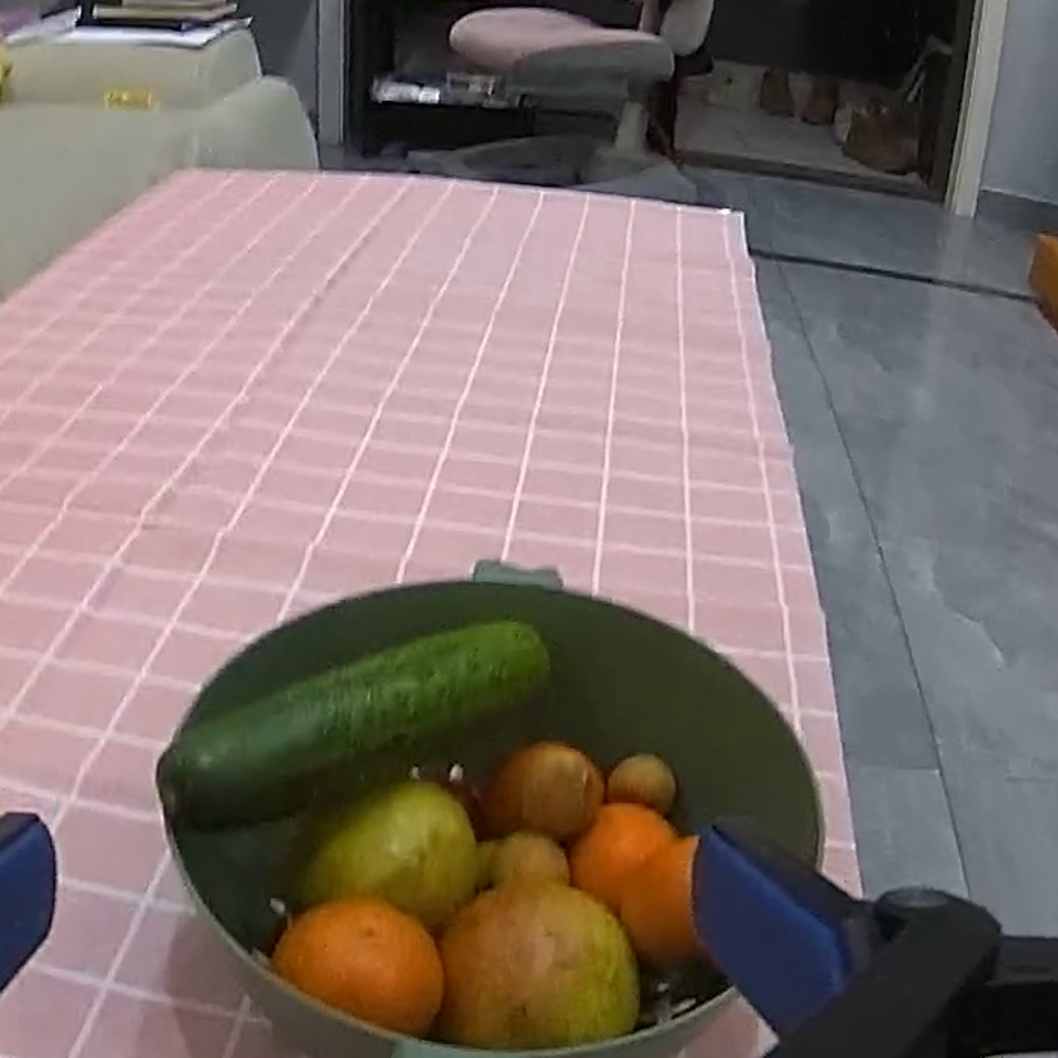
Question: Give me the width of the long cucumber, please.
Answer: Approx. 3.7 centimetres

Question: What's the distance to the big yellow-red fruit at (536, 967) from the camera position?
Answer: Approx. 29.9 centimetres

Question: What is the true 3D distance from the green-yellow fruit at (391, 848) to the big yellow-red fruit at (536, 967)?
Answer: Approx. 5.8 centimetres

